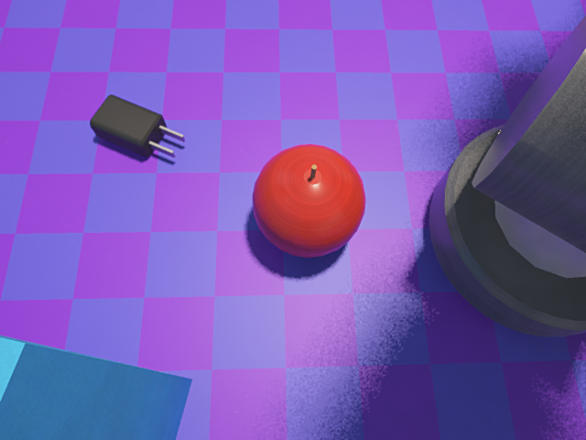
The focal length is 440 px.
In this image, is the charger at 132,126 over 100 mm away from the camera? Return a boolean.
true
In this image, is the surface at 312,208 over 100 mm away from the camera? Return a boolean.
true
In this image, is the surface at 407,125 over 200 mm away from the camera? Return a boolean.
true
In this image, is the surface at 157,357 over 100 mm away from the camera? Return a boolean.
true
